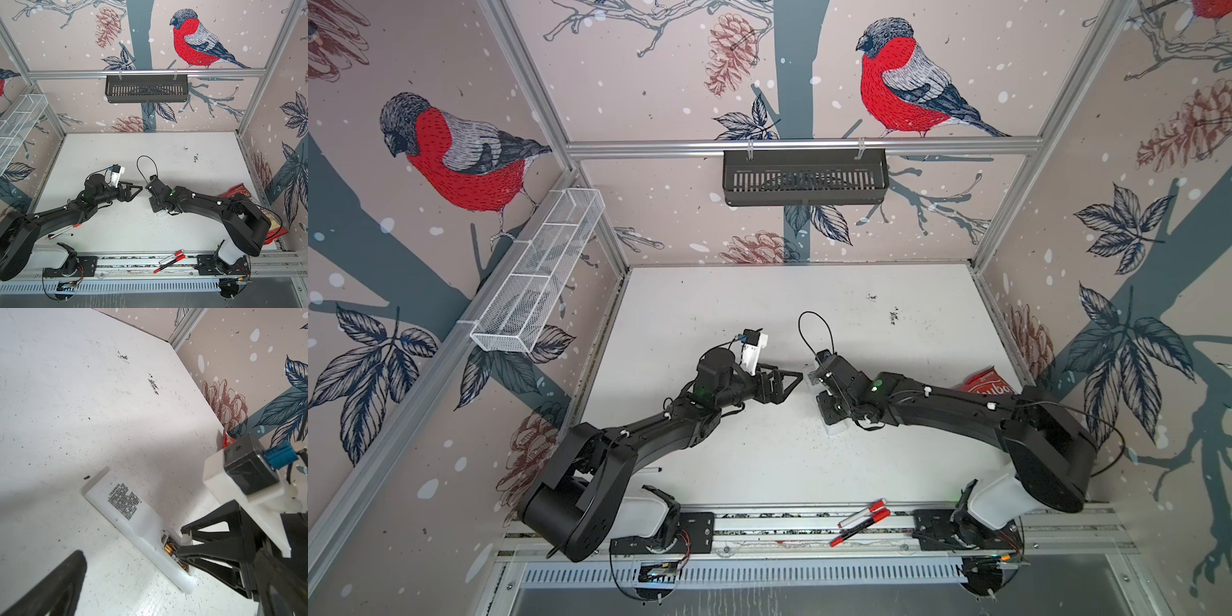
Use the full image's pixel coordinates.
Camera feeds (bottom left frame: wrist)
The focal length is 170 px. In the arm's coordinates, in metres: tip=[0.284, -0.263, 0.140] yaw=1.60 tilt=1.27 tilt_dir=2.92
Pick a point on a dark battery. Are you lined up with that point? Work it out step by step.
Dark battery: pixel (170, 549)
Spot straight below the gripper: (85, 586)
Offset right in the image ≈ 0.092 m
Offset up in the image ≈ 0.041 m
Image right, in the arm's axes = (cos(yaw), sin(yaw)) = (cos(1.60), sin(1.60)) = (-0.029, 1.000)
Image up, in the arm's axes = (-sin(yaw), cos(yaw)) = (-1.000, -0.029)
Move = offset right · image right + offset up · image up = 0.092 · (-0.029, 1.000) + 0.041 · (-1.000, -0.029) = (-0.044, 0.091) m
Target = tip + move = (0.284, -0.263) + (-0.044, 0.091) = (0.240, -0.172) m
Length of the move = √((-0.044)² + 0.091²) = 0.101 m
Lined up (within 0.02 m)? 0.101 ≥ 0.02, so no
